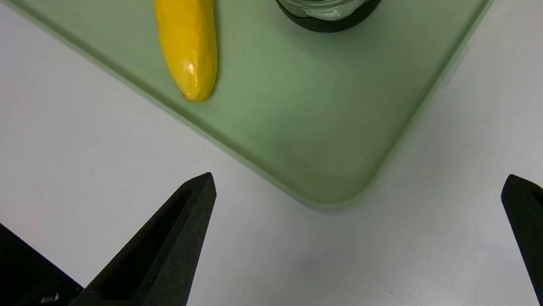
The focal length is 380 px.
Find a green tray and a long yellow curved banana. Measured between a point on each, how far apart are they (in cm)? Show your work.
Green tray: at (312, 104), depth: about 25.1 cm
Long yellow curved banana: at (181, 24), depth: about 22.8 cm
Gap across the image: about 9.1 cm
Depth gap = 25.1 - 22.8 = 2.3 cm
Straight-line distance = sqrt(gap across the image^2 + depth gap^2) = sqrt(9.1^2 + 2.3^2) = 9.4 cm
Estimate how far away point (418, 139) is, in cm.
24.3
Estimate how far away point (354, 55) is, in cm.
24.8
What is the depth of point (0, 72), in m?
0.283
